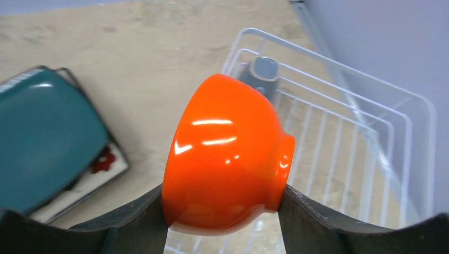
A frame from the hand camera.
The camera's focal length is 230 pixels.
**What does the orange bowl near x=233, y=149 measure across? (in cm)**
6.4 centimeters.

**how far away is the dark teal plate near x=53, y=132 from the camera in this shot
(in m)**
0.312 meters.

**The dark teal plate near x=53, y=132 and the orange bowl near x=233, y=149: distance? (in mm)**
315 millimeters.

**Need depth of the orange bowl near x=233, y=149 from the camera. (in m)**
0.111 meters.

